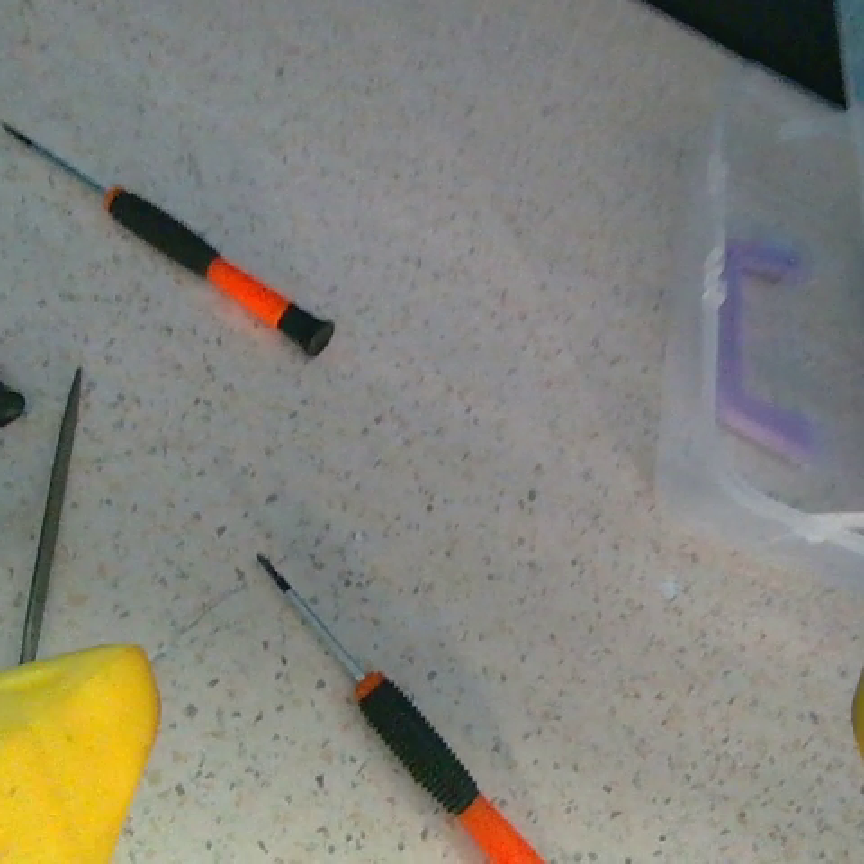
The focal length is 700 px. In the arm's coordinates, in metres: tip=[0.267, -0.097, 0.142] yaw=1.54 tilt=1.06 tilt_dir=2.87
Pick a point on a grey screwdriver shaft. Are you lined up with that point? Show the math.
Grey screwdriver shaft: pixel (296, 598)
Where the gripper would land, going straight down: (326, 770)
Gap right in the image ≈ -0.015 m
Gap up in the image ≈ 0.048 m
Image right, in the arm's axes = (cos(yaw), sin(yaw)) = (cos(1.54), sin(1.54)) = (0.031, 1.000)
Image up, in the arm's axes = (-sin(yaw), cos(yaw)) = (-1.000, 0.031)
Move = gap right × image right + gap up × image up = -0.015 × (0.031, 1.000) + 0.048 × (-1.000, 0.031) = (-0.048, -0.014) m
Goal = tip + move = (0.267, -0.097) + (-0.048, -0.014) = (0.219, -0.111) m
Distance to move = √((-0.048)² + (-0.014)²) = 0.050 m
Lined up (within 0.02 m)? 0.050 ≥ 0.02, so no
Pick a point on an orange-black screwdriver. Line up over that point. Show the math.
Orange-black screwdriver: pixel (143, 216)
Where the gripper would land, going straight down: (326, 770)
Gap right in the image ≈ -0.092 m
Gap up in the image ≈ 0.177 m
Image right, in the arm's axes = (cos(yaw), sin(yaw)) = (cos(1.54), sin(1.54)) = (0.031, 1.000)
Image up, in the arm's axes = (-sin(yaw), cos(yaw)) = (-1.000, 0.031)
Move = gap right × image right + gap up × image up = -0.092 × (0.031, 1.000) + 0.177 × (-1.000, 0.031) = (-0.180, -0.087) m
Goal = tip + move = (0.267, -0.097) + (-0.180, -0.087) = (0.087, -0.184) m
Distance to move = √((-0.180)² + (-0.087)²) = 0.200 m
Already lined up (within 0.02 m)? 0.200 ≥ 0.02, so no
